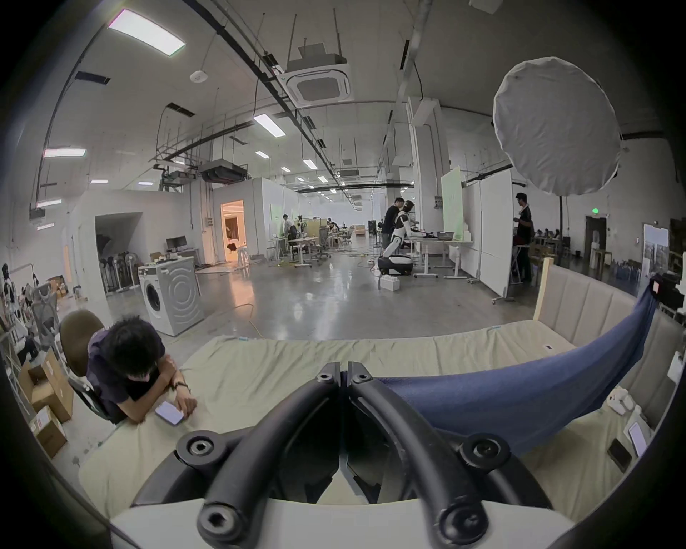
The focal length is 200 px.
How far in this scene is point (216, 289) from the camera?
3.744 m

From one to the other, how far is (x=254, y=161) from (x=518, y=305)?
847.7 cm

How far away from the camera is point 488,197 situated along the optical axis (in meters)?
2.498

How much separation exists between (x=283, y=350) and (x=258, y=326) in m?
1.497

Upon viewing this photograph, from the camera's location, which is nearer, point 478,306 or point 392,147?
point 478,306

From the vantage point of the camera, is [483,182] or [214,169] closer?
[483,182]

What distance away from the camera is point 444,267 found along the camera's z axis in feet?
14.221

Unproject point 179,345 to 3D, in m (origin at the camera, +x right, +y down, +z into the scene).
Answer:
(-1.747, 0.745, 1.622)

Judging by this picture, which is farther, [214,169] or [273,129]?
[214,169]

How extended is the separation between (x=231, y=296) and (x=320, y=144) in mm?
6402

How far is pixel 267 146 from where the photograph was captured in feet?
19.822

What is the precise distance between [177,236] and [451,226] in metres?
8.102

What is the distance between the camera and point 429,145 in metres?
4.849

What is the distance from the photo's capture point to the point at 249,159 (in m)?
6.183

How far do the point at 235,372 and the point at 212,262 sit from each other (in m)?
7.098

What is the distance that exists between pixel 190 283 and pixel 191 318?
0.436 metres

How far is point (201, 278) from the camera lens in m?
4.786

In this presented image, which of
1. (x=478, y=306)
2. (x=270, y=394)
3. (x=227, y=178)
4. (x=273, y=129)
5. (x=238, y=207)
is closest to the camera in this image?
(x=270, y=394)

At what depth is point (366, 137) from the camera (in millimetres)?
6219

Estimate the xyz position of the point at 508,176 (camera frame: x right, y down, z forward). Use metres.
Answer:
(2.110, -1.271, 1.829)

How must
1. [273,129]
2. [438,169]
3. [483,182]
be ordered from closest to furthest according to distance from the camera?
[483,182] < [273,129] < [438,169]

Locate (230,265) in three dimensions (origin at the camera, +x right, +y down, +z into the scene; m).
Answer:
(-3.688, -0.328, 5.992)

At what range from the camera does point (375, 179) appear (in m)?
7.179
